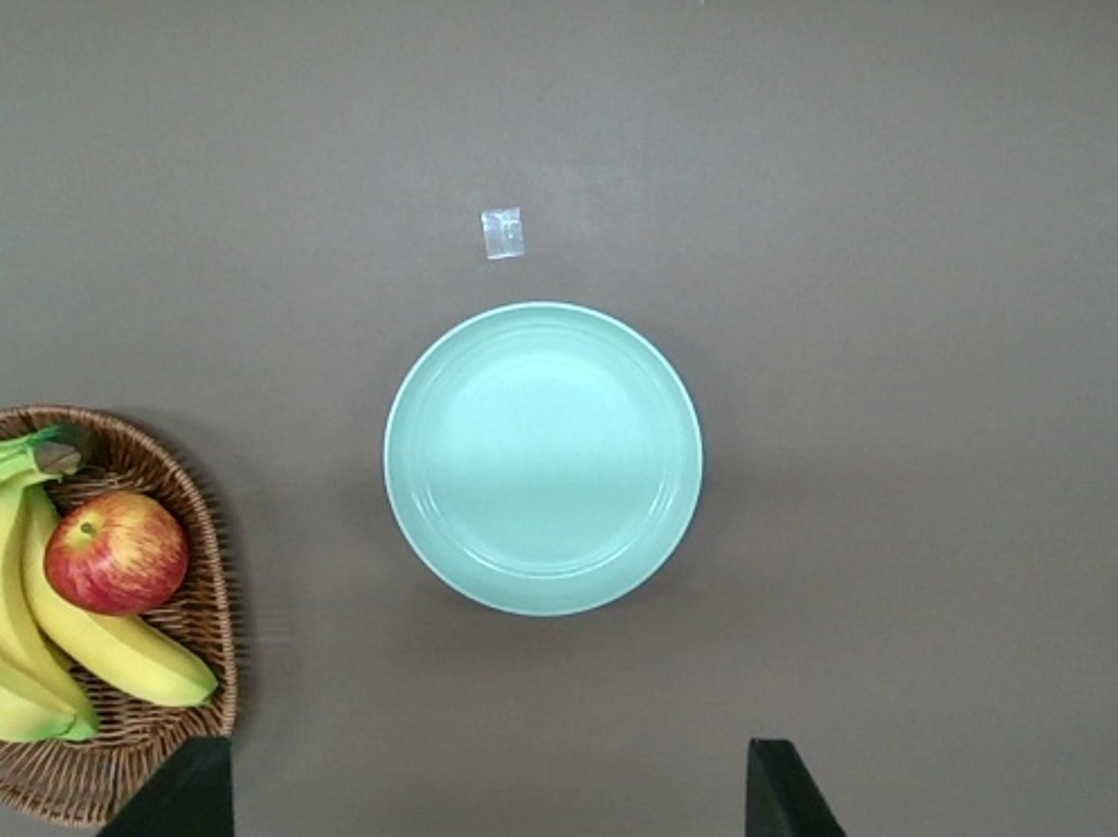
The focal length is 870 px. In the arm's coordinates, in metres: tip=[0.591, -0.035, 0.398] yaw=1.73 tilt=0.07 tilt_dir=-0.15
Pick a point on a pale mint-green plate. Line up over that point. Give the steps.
Pale mint-green plate: pixel (543, 435)
Spot straight below the gripper: (545, 427)
Error right in the image ≈ -0.001 m
Error up in the image ≈ -0.005 m
Image right, in the arm's axes = (cos(yaw), sin(yaw)) = (cos(1.73), sin(1.73)) = (-0.159, 0.987)
Image up, in the arm's axes = (-sin(yaw), cos(yaw)) = (-0.987, -0.159)
Move = error right × image right + error up × image up = -0.001 × (-0.159, 0.987) + (-0.005) × (-0.987, -0.159) = (0.005, 0.000) m
Target = tip + move = (0.591, -0.035) + (0.005, 0.000) = (0.596, -0.035) m
Length of the move = √(0.005² + 0.000²) = 0.005 m
Lined up already (within 0.02 m)? 0.005 < 0.02, so yes
